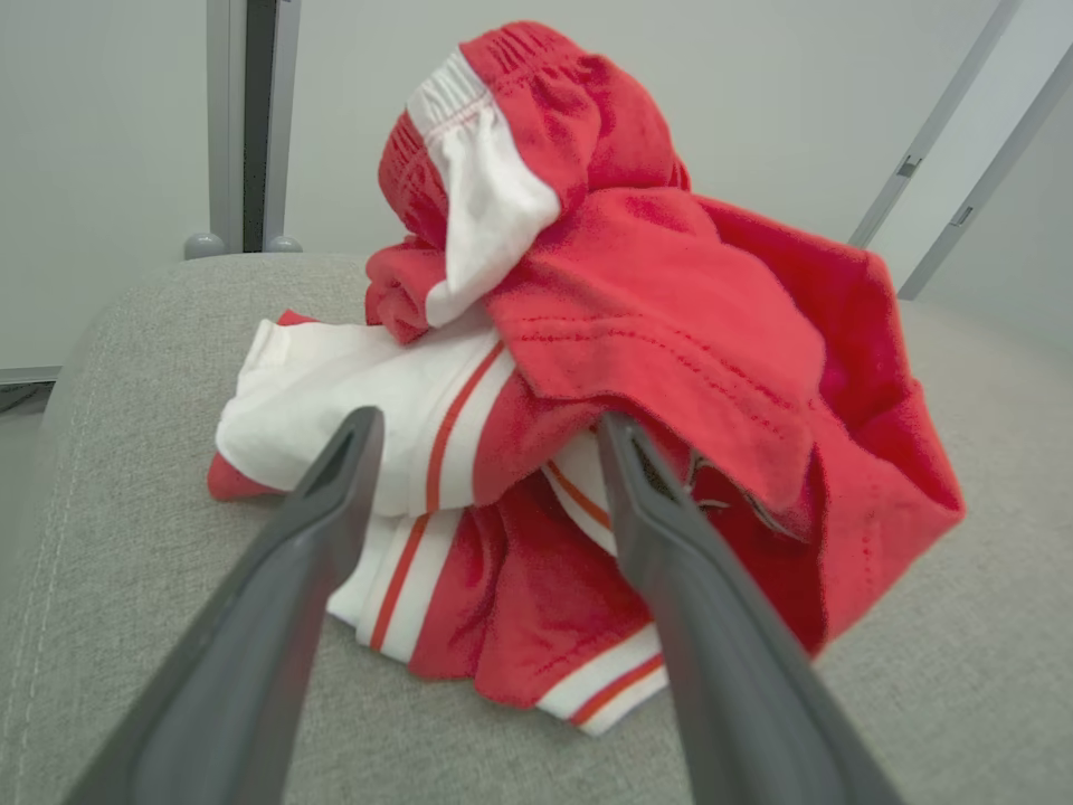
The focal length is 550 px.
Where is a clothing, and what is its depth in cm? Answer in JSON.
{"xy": [566, 368], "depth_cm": 10.6}
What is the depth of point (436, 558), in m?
0.145
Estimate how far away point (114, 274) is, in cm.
55.7
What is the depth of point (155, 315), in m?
0.288
